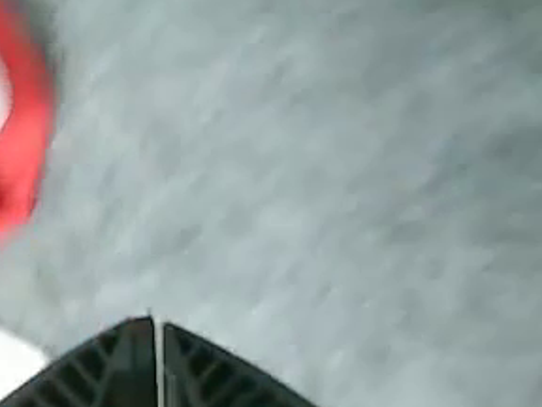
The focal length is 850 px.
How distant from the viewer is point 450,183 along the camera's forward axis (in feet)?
0.786

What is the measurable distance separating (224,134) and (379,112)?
0.141ft

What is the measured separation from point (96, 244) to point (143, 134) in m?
0.035

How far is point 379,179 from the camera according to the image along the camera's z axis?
239 millimetres

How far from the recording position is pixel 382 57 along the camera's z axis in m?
0.232

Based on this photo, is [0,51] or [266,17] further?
[266,17]

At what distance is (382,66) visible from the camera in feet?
0.764

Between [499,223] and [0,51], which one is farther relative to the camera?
[499,223]

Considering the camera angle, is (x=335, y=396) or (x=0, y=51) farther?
(x=335, y=396)

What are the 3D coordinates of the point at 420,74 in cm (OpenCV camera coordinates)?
(4.0, -3.5, 23.3)

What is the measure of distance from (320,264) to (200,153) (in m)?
0.047

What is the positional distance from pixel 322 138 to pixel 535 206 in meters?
0.061

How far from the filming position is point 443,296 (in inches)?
9.69

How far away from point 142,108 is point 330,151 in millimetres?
54

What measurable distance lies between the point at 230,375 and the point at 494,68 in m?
0.146

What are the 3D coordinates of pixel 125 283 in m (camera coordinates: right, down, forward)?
(-0.043, 0.023, 0.246)

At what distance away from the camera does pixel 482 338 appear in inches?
9.78

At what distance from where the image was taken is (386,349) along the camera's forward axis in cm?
24.9

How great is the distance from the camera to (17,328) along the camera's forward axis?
0.249 metres

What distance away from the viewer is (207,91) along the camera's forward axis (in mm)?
234

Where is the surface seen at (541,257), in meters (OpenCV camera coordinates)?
(0.075, 0.015, 0.243)
